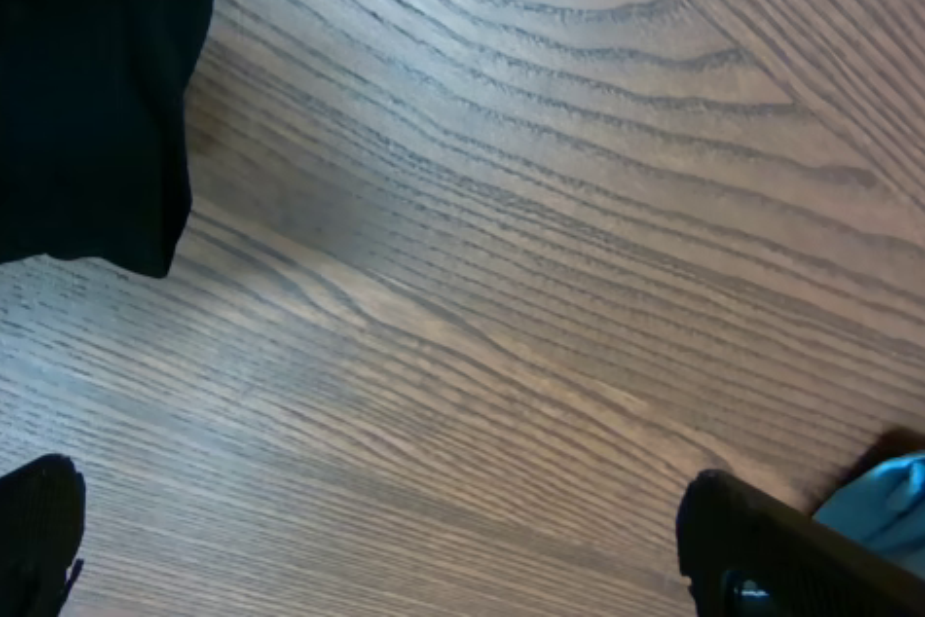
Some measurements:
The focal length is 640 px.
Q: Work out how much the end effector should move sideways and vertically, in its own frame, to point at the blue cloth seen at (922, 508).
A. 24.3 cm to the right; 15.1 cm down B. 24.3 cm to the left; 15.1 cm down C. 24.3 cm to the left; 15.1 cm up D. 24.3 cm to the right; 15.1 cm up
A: A
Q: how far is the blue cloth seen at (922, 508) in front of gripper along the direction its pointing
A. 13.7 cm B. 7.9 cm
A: A
